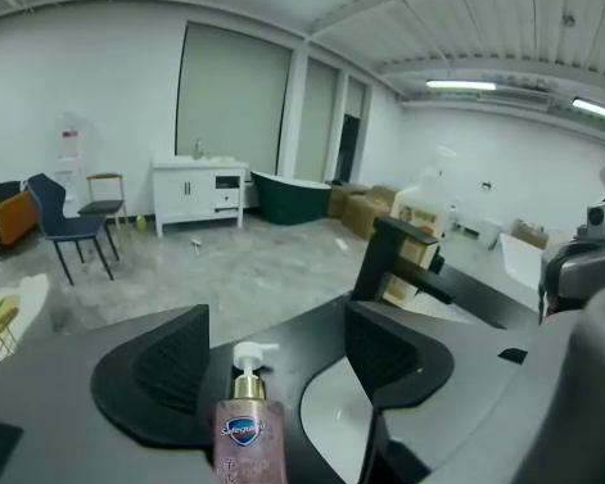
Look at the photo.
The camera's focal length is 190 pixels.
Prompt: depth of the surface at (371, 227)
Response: Approximately 2538 millimetres.

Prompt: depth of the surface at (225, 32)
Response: Approximately 1525 millimetres.

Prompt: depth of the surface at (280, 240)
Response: Approximately 2235 millimetres.

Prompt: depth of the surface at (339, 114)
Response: Approximately 3057 millimetres.

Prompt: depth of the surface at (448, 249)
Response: Approximately 2763 millimetres.

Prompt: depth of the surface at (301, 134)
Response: Approximately 2909 millimetres.

